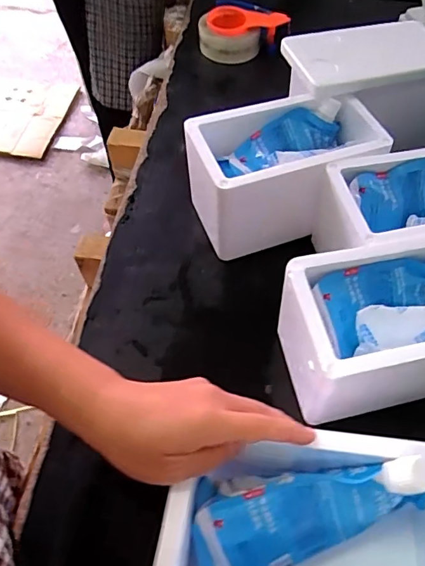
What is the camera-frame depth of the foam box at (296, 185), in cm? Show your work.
Edges: (190, 190), (392, 146)
True size across the view: about 26.8 cm
Size in the image = sqrt((392 - 190)^2 + (190 - 146)^2) = 207 px
Focal length: about 470 px
Distance from the camera = focal length * true size / size in the image = 470 * 26.8 / 207 = 60.9 cm
